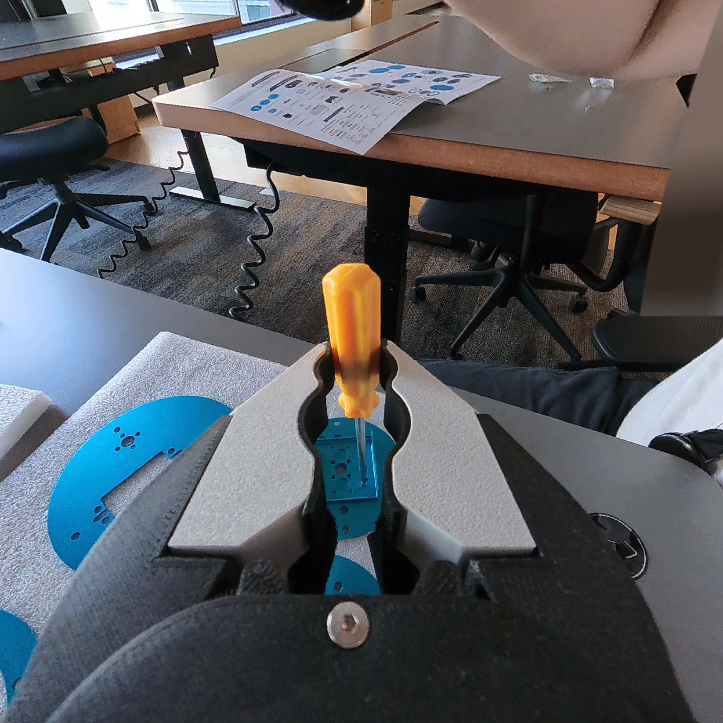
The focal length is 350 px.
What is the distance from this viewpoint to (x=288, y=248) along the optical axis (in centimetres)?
174.7

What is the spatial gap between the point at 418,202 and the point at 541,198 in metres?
1.28

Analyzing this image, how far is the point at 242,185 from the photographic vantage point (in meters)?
2.23

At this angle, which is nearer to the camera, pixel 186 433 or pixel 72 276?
pixel 186 433

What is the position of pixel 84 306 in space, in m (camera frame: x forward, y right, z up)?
(0.345, -0.269, 0.052)

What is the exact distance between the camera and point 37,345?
310 millimetres

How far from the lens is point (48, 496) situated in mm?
212

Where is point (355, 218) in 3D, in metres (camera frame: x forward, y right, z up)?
(1.940, -0.034, 0.759)

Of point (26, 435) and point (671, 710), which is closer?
point (671, 710)

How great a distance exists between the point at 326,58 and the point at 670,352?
2.815 feet

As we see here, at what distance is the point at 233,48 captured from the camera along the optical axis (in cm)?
392.9

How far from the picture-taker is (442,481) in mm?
75

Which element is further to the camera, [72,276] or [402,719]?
[72,276]

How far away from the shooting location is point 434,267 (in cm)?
163.3

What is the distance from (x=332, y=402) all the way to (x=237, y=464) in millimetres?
180

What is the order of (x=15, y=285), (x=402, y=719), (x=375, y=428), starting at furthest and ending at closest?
(x=15, y=285) > (x=375, y=428) > (x=402, y=719)

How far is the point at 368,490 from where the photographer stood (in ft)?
0.69

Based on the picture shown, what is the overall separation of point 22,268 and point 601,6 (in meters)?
0.55

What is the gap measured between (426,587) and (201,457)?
0.184 feet

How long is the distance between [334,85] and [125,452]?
0.57 m

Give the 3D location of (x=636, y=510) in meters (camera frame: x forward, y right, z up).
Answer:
(0.205, 0.161, -0.088)

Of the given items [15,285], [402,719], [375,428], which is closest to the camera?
[402,719]

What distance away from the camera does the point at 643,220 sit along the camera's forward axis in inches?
18.55
